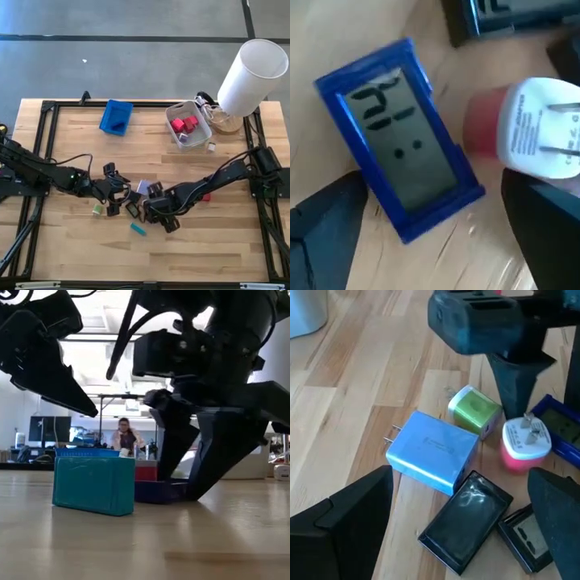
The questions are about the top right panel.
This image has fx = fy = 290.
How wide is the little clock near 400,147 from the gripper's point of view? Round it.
0.03 m
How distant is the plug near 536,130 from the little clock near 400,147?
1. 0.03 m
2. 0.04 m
2.
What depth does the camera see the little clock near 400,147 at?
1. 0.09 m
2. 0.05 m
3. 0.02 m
1.
